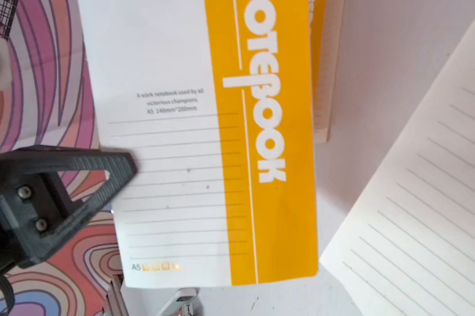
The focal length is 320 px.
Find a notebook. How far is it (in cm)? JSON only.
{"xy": [195, 17], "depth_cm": 19.8}
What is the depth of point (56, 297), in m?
0.635
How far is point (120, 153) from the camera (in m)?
0.212
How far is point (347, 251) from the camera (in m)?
0.165
